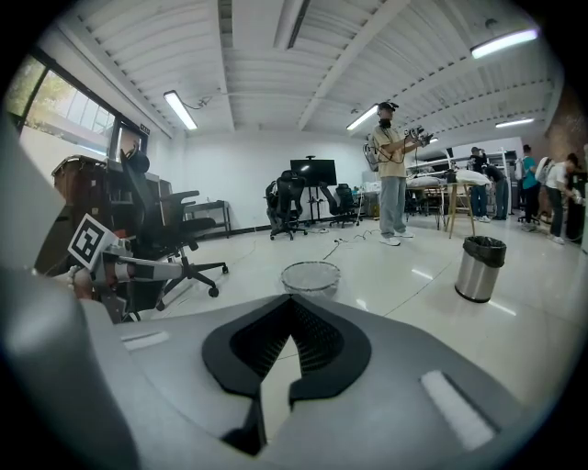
Looking at this photo, is the person at x=394, y=175 or the wastebasket at x=311, y=276 farther from where the picture was taken? -> the person
How much distance separates the camera from pixel x=197, y=234? -> about 85 centimeters
Which is closer to the camera if you compare pixel x=269, y=291 and pixel x=253, y=124? -> pixel x=269, y=291
How far does pixel x=287, y=142 lie from the point of view of this shot? -> about 349 centimeters
hey which is further back, pixel x=417, y=219 or pixel x=340, y=129 -> pixel x=340, y=129
How far does pixel x=321, y=220 lie from the point of view of this shot? -> about 380 centimeters
How far is it from the wastebasket at x=311, y=276 over to pixel x=321, y=220? -> about 332 centimeters
